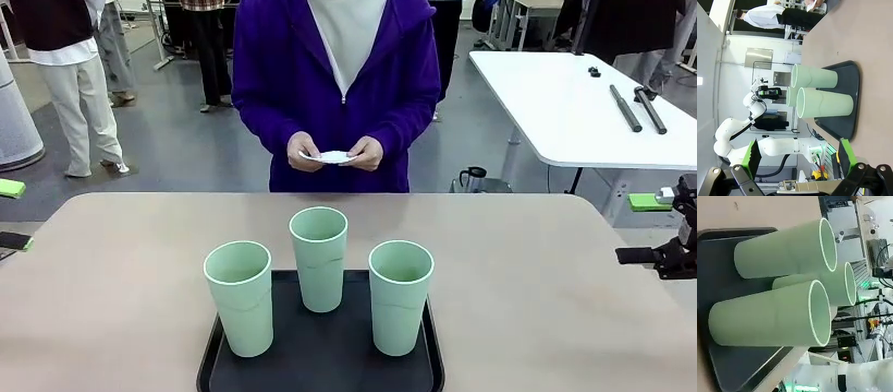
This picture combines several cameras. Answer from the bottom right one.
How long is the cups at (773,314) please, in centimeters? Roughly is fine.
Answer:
It comes to about 17 centimeters.
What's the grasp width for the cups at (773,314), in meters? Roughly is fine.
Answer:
It measures about 0.07 meters.
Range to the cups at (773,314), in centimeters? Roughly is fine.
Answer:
I'd estimate 37 centimeters.
